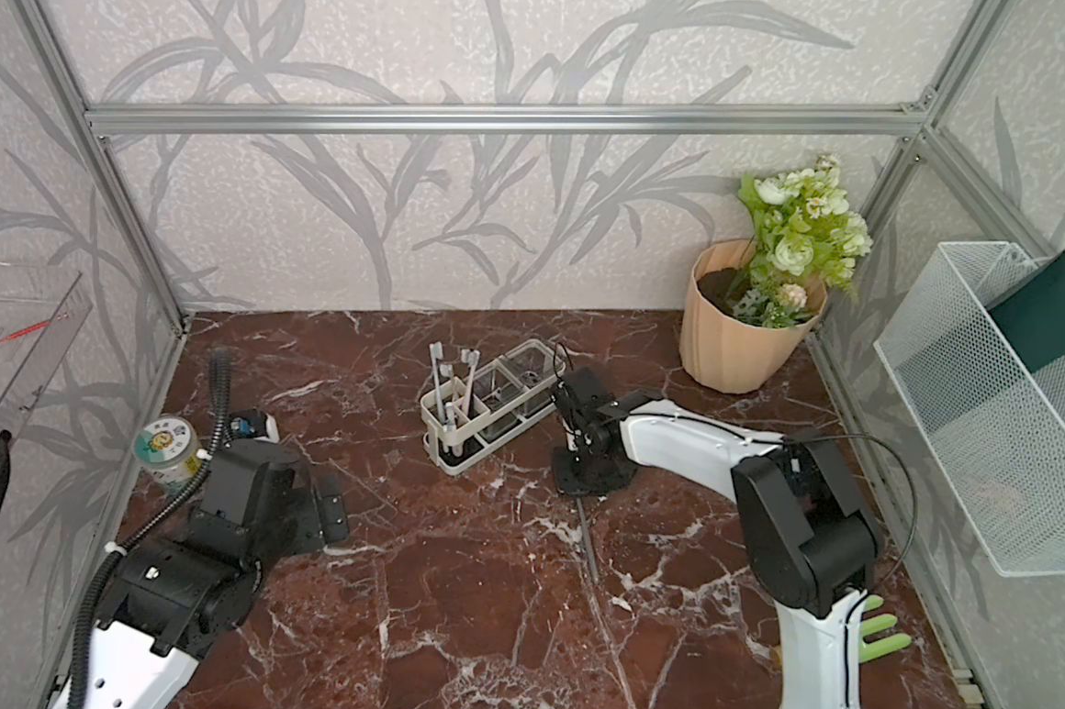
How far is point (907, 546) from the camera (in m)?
0.997
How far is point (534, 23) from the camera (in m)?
0.885
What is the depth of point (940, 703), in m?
0.817
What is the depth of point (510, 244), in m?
1.159
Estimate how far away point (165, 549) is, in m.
0.501
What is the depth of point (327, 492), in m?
0.671
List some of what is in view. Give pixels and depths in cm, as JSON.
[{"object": "pink toothbrush near holder", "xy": [470, 356], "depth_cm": 92.4}, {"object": "peach ribbed flower pot", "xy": [726, 351], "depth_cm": 102.9}, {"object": "green white artificial flowers", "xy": [808, 238], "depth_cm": 93.3}]
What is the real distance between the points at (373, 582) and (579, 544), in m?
0.289
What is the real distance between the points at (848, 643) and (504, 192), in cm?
77.3
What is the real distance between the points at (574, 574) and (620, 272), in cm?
55.5
